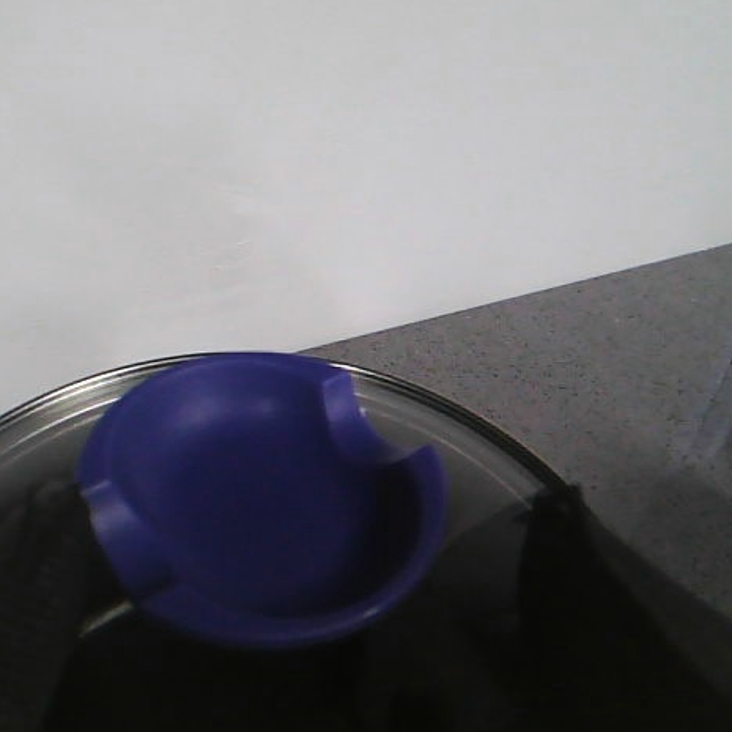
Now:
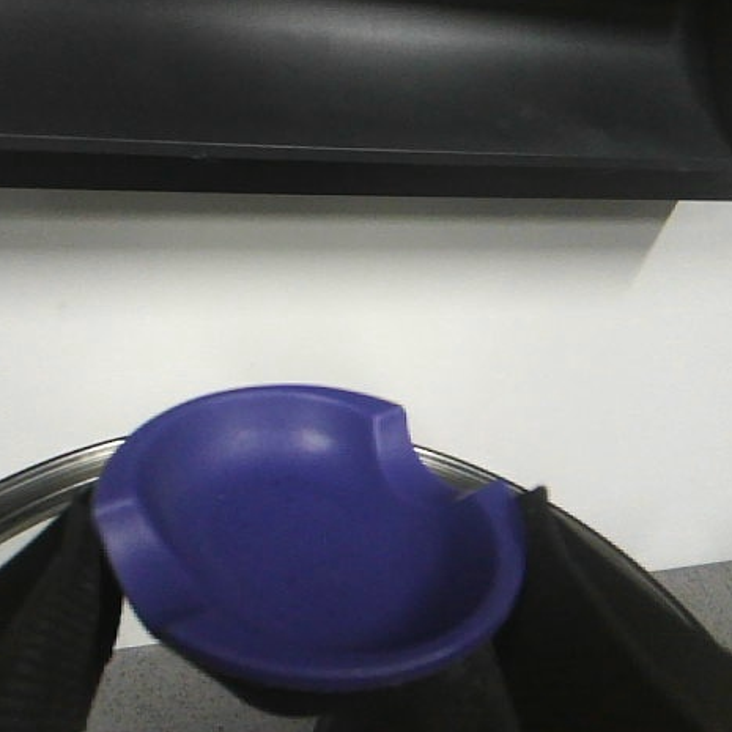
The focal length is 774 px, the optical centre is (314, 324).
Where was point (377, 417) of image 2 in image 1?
moved
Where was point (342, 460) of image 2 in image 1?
moved
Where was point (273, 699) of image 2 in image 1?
on the gripper
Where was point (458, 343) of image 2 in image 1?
[179, 15]
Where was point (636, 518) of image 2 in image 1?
[433, 247]
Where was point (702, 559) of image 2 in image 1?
[506, 287]
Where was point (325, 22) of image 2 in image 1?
out of view
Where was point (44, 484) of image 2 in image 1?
moved
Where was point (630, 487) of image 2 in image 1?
[424, 210]
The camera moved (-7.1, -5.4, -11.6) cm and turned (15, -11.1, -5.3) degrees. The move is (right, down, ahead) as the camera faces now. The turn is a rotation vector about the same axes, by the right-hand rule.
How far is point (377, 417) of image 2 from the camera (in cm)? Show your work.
Match in image 1: it moved, so can't triangulate
Estimated depth ≈ 13.3 cm
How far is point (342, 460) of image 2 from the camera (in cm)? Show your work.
Match in image 1: it moved, so can't triangulate
Estimated depth ≈ 13.1 cm
